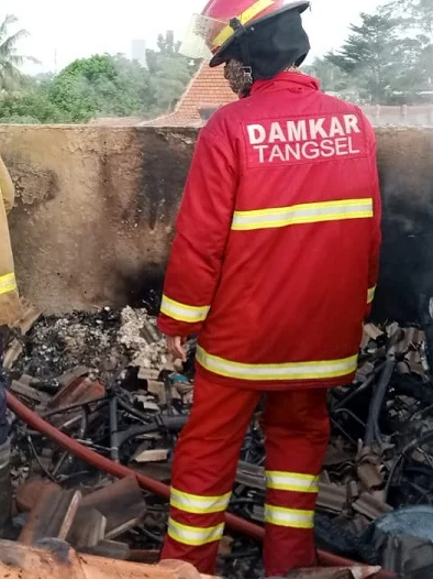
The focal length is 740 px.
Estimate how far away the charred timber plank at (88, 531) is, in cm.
321.1
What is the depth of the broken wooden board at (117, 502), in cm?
348.4
